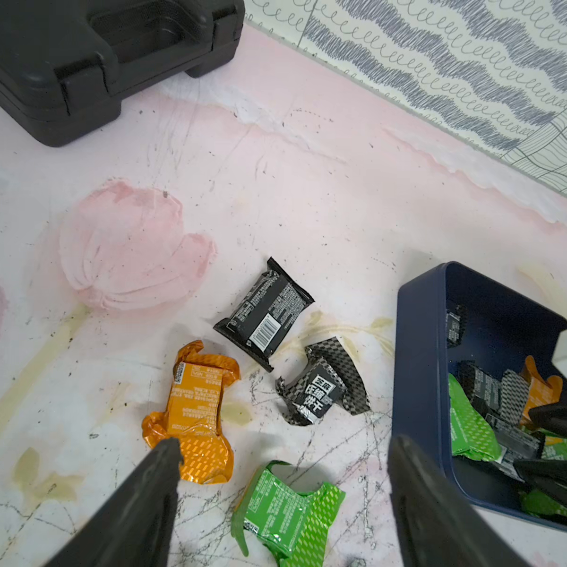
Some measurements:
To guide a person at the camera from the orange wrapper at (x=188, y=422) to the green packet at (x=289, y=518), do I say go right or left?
right
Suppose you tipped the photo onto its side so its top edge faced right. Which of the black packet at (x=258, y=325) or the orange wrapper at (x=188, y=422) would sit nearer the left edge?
the orange wrapper
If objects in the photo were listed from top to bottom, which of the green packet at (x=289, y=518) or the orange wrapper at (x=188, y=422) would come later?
the green packet
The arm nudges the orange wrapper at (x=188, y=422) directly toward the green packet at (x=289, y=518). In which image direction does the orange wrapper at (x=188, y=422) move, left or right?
right
